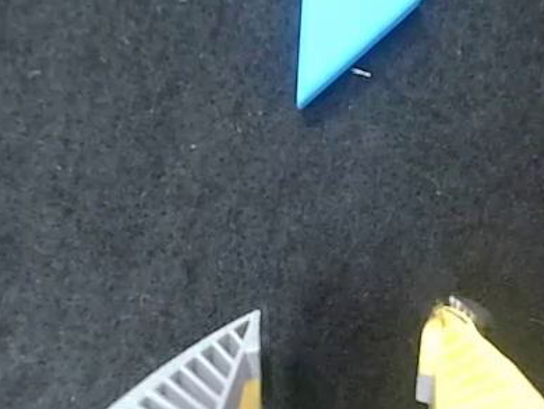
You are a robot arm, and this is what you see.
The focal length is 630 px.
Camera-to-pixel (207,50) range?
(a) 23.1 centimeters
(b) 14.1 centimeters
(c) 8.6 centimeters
b
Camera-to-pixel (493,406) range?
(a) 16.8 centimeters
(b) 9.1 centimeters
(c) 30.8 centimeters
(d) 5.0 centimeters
b
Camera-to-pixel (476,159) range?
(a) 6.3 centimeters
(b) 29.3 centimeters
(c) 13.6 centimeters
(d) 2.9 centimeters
c
